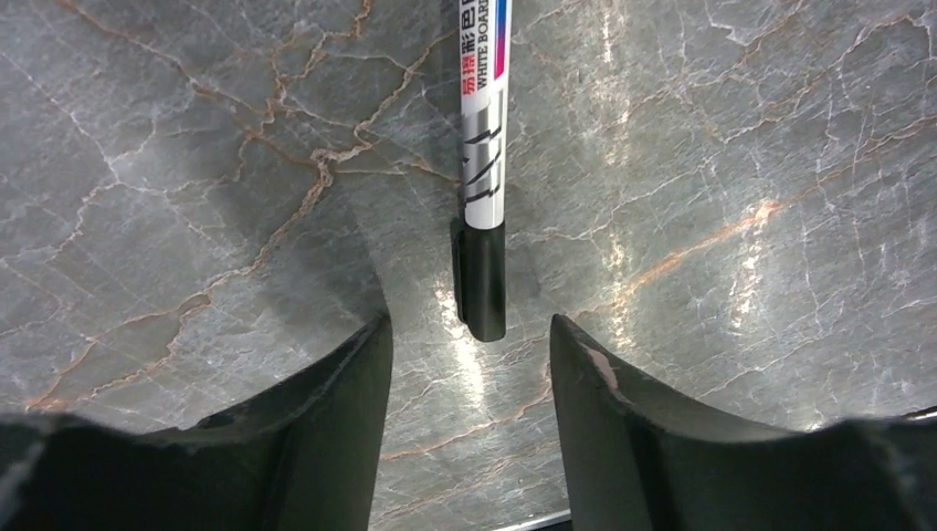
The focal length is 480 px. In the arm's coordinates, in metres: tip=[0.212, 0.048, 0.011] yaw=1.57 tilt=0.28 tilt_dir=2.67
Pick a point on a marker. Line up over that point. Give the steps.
Marker: at (493, 77)
Where the gripper would land: (469, 326)
Gap right in the picture ~ 0.005 m
Gap up in the picture ~ 0.075 m
Picture right, in the arm's axes = (cos(yaw), sin(yaw)) = (cos(1.57), sin(1.57)) = (0.001, 1.000)
Picture up, in the arm's axes = (-sin(yaw), cos(yaw)) = (-1.000, 0.001)
Move = gap right * picture right + gap up * picture up = 0.005 * (0.001, 1.000) + 0.075 * (-1.000, 0.001) = (-0.075, 0.005) m
New position = tip + move = (0.212, 0.048) + (-0.075, 0.005) = (0.137, 0.053) m
Length of the move = sqrt((-0.075)**2 + 0.005**2) = 0.075 m
Lined up before the move (within 0.02 m)? 0.075 >= 0.02, so no
